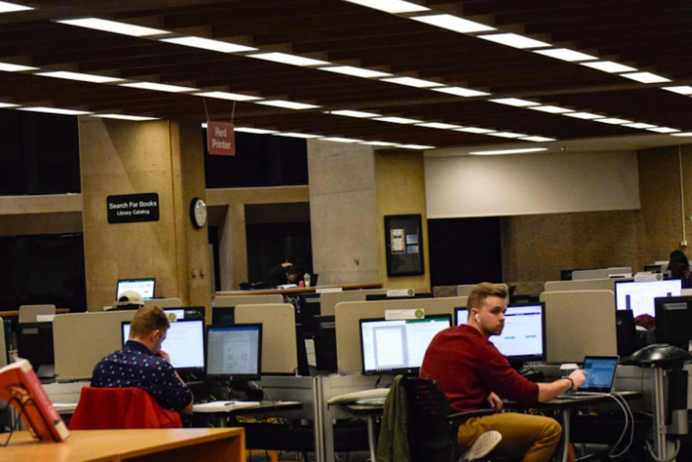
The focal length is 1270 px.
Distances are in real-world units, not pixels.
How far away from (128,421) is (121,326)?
8.40 ft

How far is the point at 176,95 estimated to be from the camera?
1190 centimetres

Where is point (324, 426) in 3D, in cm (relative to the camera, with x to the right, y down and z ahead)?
(-11, 104, 677)

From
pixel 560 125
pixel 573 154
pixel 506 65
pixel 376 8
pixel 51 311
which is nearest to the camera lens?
pixel 376 8

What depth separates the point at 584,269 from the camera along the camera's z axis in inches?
911

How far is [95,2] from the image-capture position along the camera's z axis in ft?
23.4

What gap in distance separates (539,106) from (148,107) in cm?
449

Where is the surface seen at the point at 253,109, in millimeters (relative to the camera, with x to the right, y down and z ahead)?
(-966, -1267, 13298)

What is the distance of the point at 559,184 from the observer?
21972 millimetres

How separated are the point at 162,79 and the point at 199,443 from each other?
7.50m

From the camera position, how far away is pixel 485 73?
11401 mm

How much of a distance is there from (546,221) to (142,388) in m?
19.0

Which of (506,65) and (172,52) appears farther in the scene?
(506,65)

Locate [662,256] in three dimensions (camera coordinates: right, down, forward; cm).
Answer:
(569, 46, 2288)

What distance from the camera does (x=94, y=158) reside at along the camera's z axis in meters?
14.3

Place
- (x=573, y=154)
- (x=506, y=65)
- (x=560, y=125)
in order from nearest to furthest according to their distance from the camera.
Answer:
(x=506, y=65) → (x=560, y=125) → (x=573, y=154)

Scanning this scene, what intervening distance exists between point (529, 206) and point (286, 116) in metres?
8.69

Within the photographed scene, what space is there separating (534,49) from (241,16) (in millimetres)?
2824

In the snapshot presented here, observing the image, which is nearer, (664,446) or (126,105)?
(664,446)

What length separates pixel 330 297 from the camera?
1076 centimetres

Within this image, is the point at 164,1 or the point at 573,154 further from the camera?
the point at 573,154

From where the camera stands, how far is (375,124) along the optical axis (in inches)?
628

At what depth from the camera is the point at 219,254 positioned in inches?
1023
